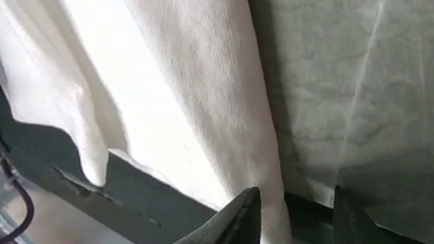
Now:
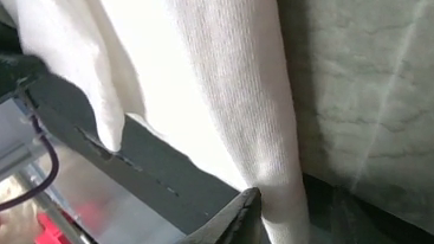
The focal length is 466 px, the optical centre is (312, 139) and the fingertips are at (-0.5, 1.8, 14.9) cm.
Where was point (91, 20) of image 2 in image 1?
[75, 64]
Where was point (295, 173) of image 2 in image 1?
[279, 188]
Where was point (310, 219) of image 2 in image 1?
[292, 233]
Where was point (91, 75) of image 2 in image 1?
[76, 115]
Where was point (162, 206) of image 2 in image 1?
[143, 238]
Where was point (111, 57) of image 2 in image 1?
[94, 97]
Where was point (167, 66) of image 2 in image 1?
[150, 102]
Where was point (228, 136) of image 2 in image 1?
[220, 162]
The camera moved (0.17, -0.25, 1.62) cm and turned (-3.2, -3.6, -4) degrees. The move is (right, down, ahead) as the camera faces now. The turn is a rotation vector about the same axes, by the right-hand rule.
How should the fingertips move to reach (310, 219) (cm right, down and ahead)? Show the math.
Same point in image 1: (292, 233)
Lens distortion: small
Without the rotation = (292, 233) rotated by (3.2, 3.6, 4) degrees = (316, 206)
Shift in y = 206 − 219 = -13 px
Pixels from centre = 206 − 139 = 67 px
Depth = (focal length × move down − pixels from centre × move ahead) ÷ shift = (466 × (-0.25) − 67 × 1.62) ÷ (-13) = (-116.5 − 108.54) ÷ (-13) = -225.04 ÷ (-13) = 17.3 cm
Right of the camera = (x − centre x) × depth ÷ focal length = (310 − 312) × 17.3 ÷ 466 = -0.1 cm
Down from the camera = (y − centre y) × depth ÷ focal length = (219 − 139) × 17.3 ÷ 466 = 3.0 cm
Offset = (right, down, depth) − fingertips = (-0.1, 3.0, 17.3) − (-0.5, 1.8, 14.9) = (0.4, 1.2, 2.4) cm
Would closing now pinch that exact spot? no
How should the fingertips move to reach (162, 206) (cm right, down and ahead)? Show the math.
Same point in image 1: (143, 238)
Lens distortion: small
Without the rotation = (143, 238) rotated by (3.2, 3.6, 4) degrees = (171, 199)
Shift in x = 171 − 162 = 9 px, too small to triangulate
Depth by eye ≈ 31.1 cm
Right of the camera = (x − centre x) × depth ÷ focal length = (162 − 312) × 31.1 ÷ 466 = -10.0 cm
Down from the camera = (y − centre y) × depth ÷ focal length = (206 − 139) × 31.1 ÷ 466 = 4.5 cm
Offset = (right, down, depth) − fingertips = (-10.0, 4.5, 31.1) − (-0.5, 1.8, 14.9) = (-9.5, 2.7, 16.2) cm
Would closing now pinch that exact spot? no
